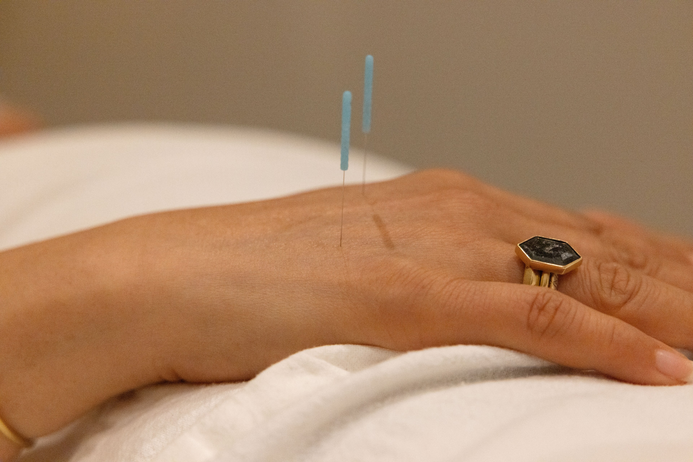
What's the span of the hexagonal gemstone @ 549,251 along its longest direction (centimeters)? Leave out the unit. 1.7
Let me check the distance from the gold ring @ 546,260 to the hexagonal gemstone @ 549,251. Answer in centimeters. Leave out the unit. 0.5
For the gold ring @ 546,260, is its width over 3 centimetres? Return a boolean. false
